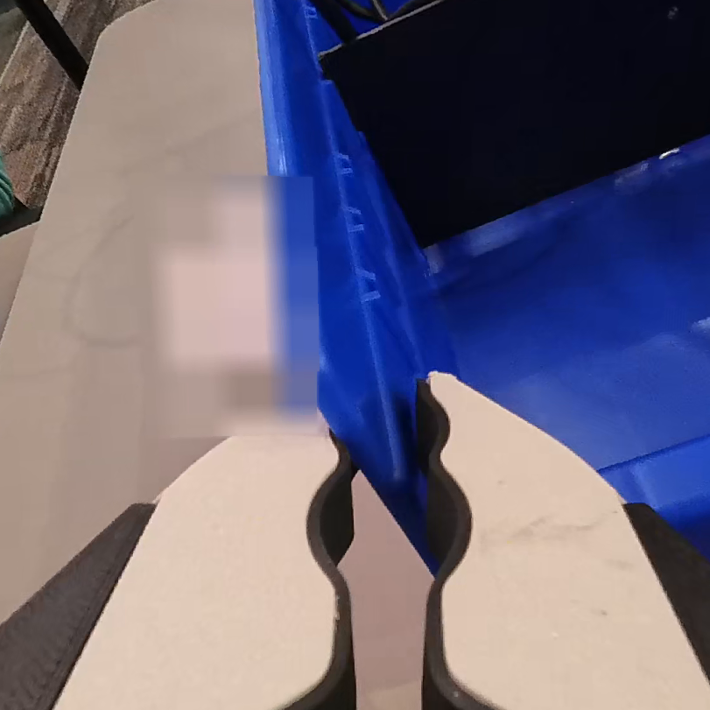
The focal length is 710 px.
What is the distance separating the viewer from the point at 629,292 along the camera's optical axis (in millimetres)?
214

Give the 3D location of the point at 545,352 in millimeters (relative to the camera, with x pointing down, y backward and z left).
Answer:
(1, -213, -59)

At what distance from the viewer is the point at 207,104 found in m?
0.427

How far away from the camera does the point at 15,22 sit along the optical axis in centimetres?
385.0

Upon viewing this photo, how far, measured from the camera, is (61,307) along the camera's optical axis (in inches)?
13.60

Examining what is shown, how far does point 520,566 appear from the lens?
0.264 feet

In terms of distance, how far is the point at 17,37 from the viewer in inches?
144.61

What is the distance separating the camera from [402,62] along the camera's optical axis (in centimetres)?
20.8

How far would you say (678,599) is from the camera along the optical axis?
75 millimetres

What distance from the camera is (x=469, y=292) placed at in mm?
241
